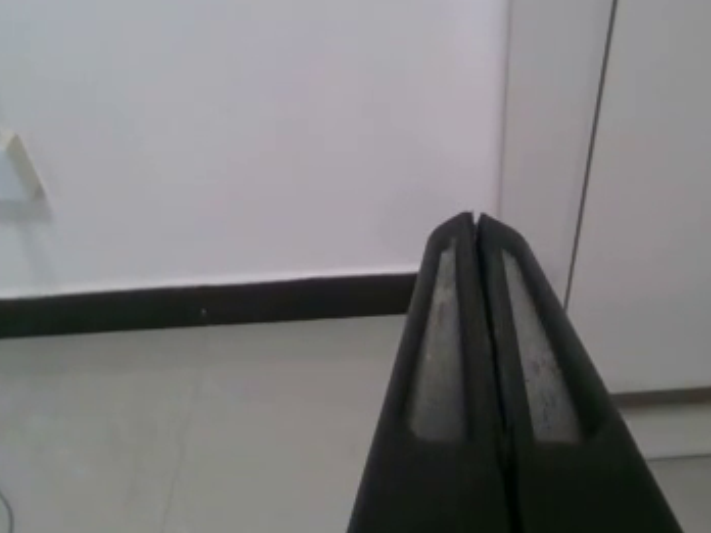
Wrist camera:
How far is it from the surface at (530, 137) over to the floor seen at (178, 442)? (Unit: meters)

The distance from the surface at (530, 137) to the floor seen at (178, 442) is 0.585 meters.

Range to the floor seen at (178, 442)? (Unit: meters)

From where the picture was taken, the floor seen at (178, 442) is about 0.846 meters away.

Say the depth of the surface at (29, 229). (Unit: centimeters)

The range from the camera to the surface at (29, 229) is 87.0 centimeters.

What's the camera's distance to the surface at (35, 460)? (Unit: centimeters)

Seen from the camera, the surface at (35, 460) lies at a depth of 84.3 centimeters.

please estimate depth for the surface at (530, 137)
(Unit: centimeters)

The surface at (530, 137) has a depth from the camera of 50.4 centimeters.

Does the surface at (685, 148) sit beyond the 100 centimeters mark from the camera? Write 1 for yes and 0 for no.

0

